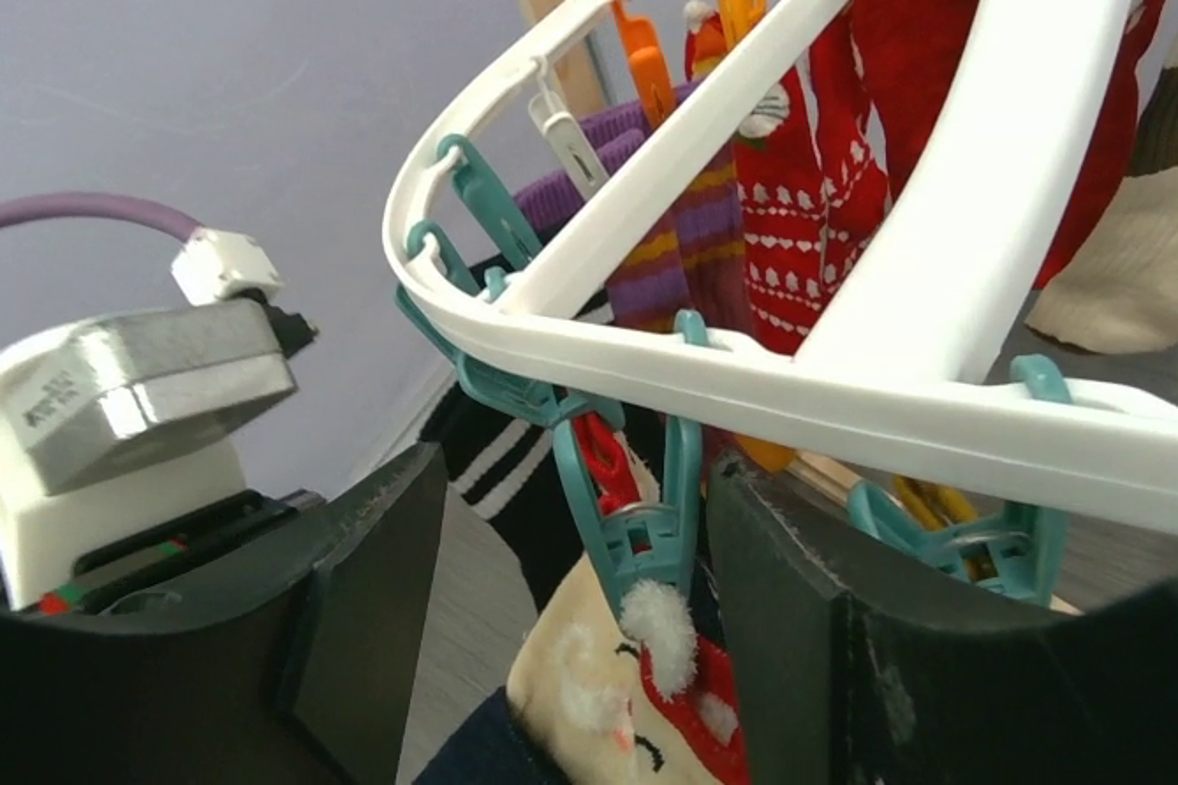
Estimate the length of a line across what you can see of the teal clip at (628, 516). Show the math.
Actual size ≈ 2.5 cm
Endpoints: (574, 520), (698, 513)
Size in pixels = sqrt((698 - 574)^2 + (520 - 513)^2) = 124 px
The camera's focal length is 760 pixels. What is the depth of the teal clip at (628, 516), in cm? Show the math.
Distance from the camera = focal length * actual size / size in pixels = 760 * 2.5 / 124 = 15.3 cm
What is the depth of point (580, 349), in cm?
15.2
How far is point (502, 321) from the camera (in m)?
0.168
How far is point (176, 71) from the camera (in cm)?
55.5
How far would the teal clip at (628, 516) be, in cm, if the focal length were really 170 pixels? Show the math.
Distance from the camera = focal length * actual size / size in pixels = 170 * 2.5 / 124 = 3.4 cm
